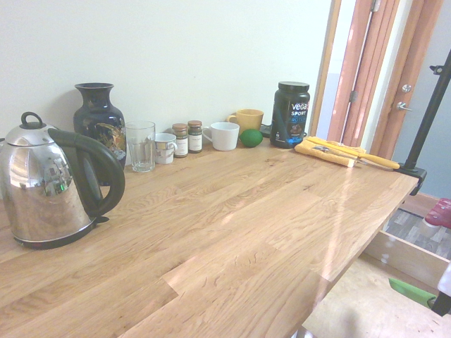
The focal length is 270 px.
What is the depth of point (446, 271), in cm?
37.1
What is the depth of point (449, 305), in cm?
44.6
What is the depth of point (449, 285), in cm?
36.9
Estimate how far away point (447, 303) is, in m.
0.447
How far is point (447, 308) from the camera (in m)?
0.451
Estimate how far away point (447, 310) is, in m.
0.452
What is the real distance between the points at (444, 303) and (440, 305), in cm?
0.9
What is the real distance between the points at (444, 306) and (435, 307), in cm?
1.6
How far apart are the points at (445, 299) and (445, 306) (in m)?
0.016
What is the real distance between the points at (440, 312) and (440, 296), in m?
0.037
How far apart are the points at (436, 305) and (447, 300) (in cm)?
2.5
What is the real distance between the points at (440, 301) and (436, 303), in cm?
1.0
